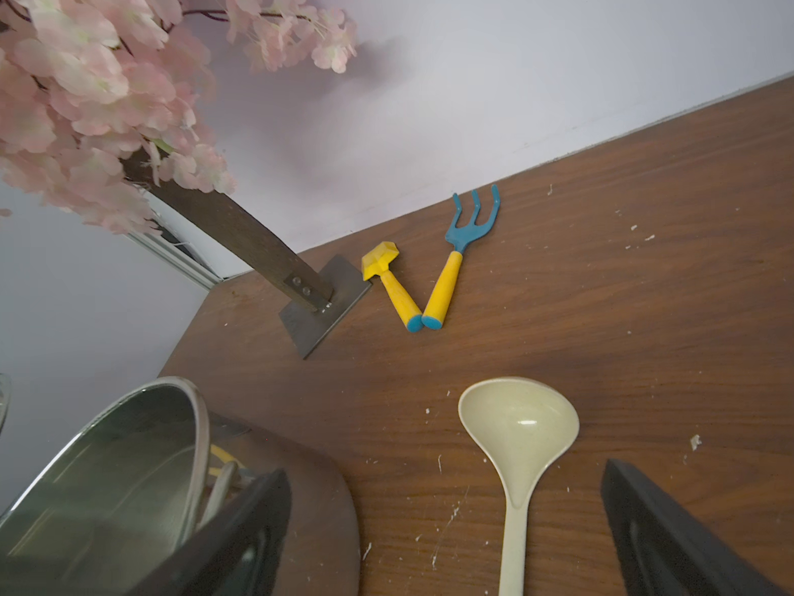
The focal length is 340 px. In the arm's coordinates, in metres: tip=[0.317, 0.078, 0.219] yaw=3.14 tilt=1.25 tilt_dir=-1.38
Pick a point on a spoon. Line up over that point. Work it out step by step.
Spoon: pixel (518, 419)
Spot straight below the gripper: (584, 569)
Error right in the picture ≈ -0.021 m
Error up in the picture ≈ 0.093 m
Picture right, in the arm's axes = (cos(yaw), sin(yaw)) = (cos(3.14), sin(3.14)) = (-1.000, 0.002)
Picture up, in the arm's axes = (-sin(yaw), cos(yaw)) = (-0.002, -1.000)
Move = error right * picture right + error up * picture up = -0.021 * (-1.000, 0.002) + 0.093 * (-0.002, -1.000) = (0.021, -0.093) m
Goal = tip + move = (0.317, 0.078) + (0.021, -0.093) = (0.338, -0.015) m
Length of the move = sqrt(0.021^2 + (-0.093)^2) = 0.095 m
Lined up before the move (within 0.02 m)? 0.095 >= 0.02, so no
